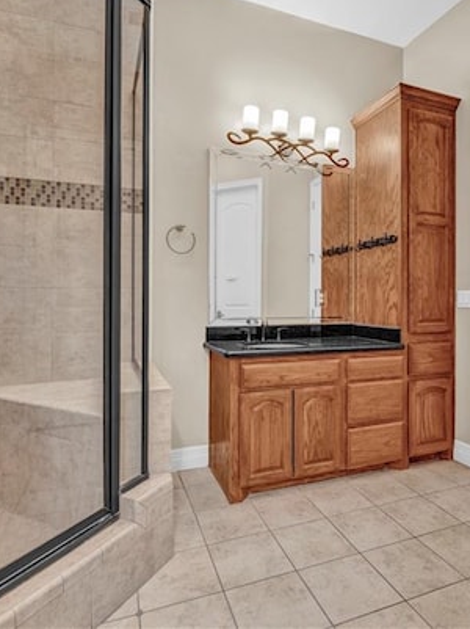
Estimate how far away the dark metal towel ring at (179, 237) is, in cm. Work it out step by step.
Edge pixels: (164, 239), (197, 239)
Physical size: about 20.0 cm
Size in the image = 197 - 164 = 33 px
Focal length: about 440 px
Depth = focal length * physical size / size in the image = 440 * 20.0 / 33 = 266.7 cm
